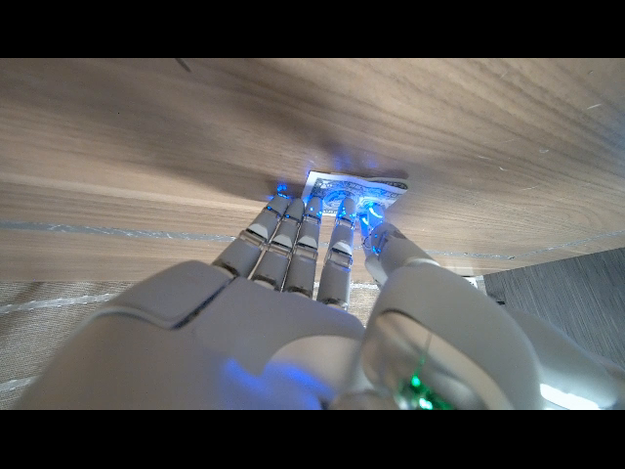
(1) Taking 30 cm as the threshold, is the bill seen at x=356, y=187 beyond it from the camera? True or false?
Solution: False
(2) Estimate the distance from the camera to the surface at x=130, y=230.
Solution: Around 22.1 cm
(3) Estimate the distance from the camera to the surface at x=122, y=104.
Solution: Around 10.2 cm
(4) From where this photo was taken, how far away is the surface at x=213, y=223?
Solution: Around 22.0 cm
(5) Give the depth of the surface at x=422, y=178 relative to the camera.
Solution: Around 17.6 cm
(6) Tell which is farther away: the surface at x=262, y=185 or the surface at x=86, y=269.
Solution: The surface at x=86, y=269
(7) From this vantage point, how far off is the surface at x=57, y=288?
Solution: Around 38.5 cm
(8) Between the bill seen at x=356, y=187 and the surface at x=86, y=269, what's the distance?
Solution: Around 42.1 cm
